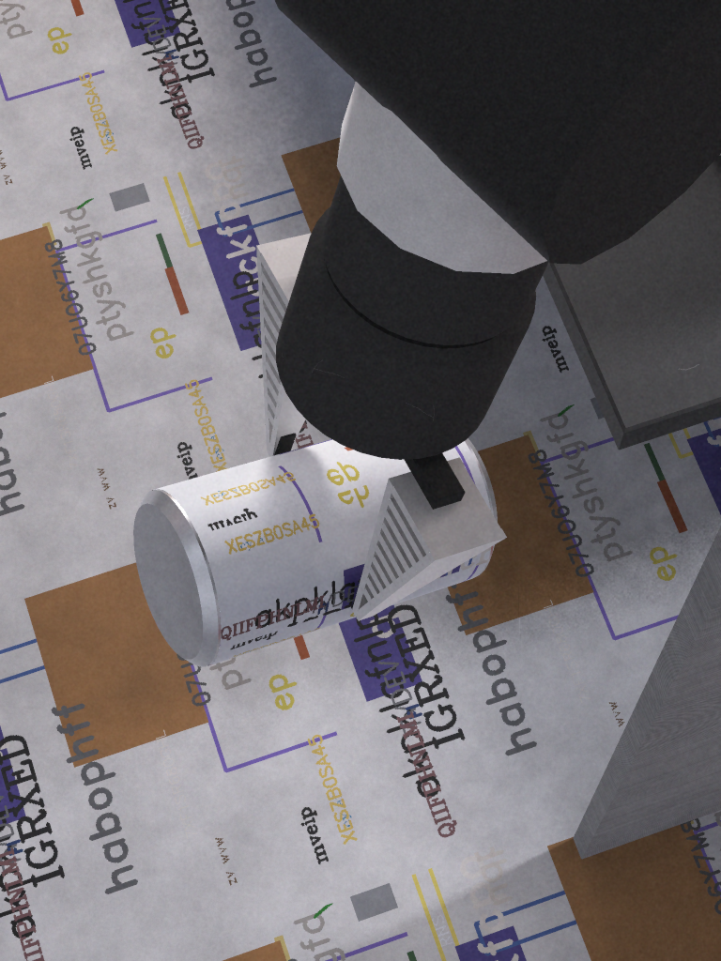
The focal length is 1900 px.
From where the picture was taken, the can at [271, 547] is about 0.66 metres away.
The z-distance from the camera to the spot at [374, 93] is 0.50 metres.
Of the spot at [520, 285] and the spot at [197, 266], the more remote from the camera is the spot at [197, 266].
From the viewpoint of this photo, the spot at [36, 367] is 1.87 metres away.
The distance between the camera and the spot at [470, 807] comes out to 1.70 metres.
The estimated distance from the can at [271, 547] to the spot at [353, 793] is 1.08 metres.
